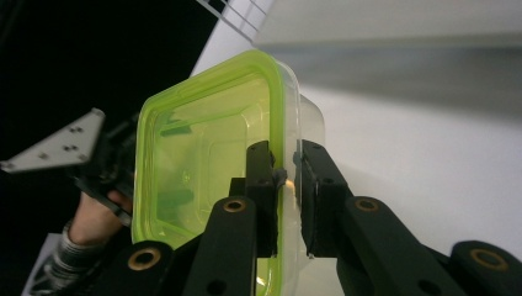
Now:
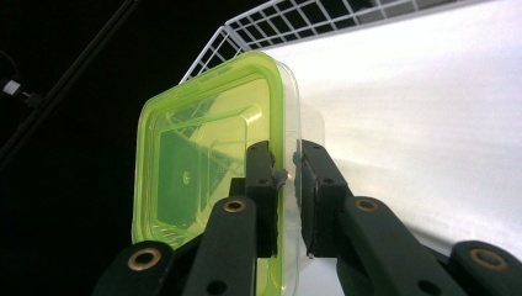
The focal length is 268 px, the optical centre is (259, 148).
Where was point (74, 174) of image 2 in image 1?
[65, 90]
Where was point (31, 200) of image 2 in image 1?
[27, 118]
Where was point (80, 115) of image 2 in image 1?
[55, 20]
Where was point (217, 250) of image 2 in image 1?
on the gripper
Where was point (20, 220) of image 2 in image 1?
[22, 138]
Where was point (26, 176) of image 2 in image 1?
[14, 93]
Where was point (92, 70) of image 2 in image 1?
out of view
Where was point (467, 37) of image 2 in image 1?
out of view
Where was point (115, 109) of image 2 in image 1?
[93, 13]
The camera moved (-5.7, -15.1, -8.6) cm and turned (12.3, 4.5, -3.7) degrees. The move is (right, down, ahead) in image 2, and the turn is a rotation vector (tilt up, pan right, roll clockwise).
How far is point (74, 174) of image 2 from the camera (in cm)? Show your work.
In image 1: (65, 90)
Lens distortion: small
Without the rotation = (65, 90) rotated by (-12.3, -4.5, 3.7) degrees = (40, 133)
Parallax in y = 133 - 174 = -41 px
Pixels from centre = 133 - 148 = -15 px
Depth = (focal length * move down - pixels from centre * move ahead) / parallax = (268 * (-15.1) - (-15) * (-8.6)) / (-41) = (-4046.8 - 129) / (-41) = -4175.8 / (-41) = 101.8 cm
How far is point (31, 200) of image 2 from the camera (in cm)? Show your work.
In image 1: (27, 118)
Lens distortion: small
Without the rotation = (27, 118) rotated by (-12.3, -4.5, 3.7) degrees = (-10, 159)
Parallax in x = -10 - 31 = -41 px
Pixels from centre = -10 - 259 = -269 px
Depth = (focal length * move right - pixels from centre * move ahead) / parallax = (268 * (-5.7) - (-269) * (-8.6)) / (-41) = (-1527.6 - 2313.4) / (-41) = -3841 / (-41) = 93.7 cm
